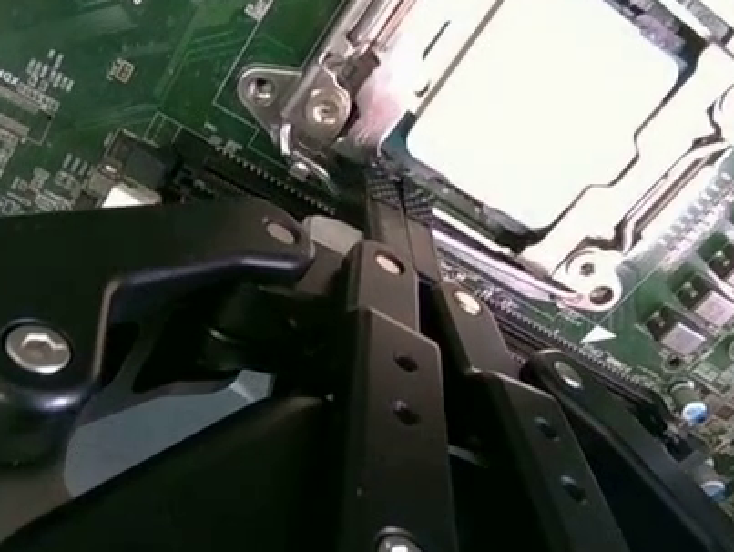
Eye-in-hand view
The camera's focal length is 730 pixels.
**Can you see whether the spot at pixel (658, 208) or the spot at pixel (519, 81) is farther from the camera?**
Farther: the spot at pixel (658, 208)

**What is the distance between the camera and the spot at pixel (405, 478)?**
I'd say 73 millimetres.

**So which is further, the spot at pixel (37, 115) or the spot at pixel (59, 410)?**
That's the spot at pixel (37, 115).

